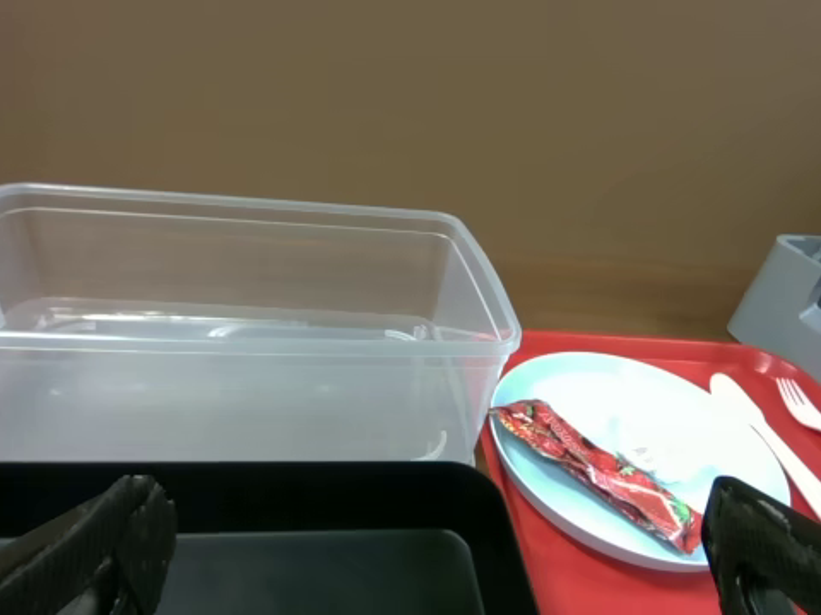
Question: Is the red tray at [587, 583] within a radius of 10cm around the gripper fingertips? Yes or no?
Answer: no

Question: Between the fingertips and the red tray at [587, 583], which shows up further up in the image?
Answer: the fingertips

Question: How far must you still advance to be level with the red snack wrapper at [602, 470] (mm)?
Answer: 184

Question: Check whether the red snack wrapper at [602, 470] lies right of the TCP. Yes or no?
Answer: yes

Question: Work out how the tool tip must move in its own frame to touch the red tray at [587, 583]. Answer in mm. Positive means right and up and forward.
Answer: [75, -175, 119]

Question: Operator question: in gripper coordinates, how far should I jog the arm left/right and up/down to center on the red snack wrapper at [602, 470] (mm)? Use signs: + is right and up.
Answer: [98, -160]

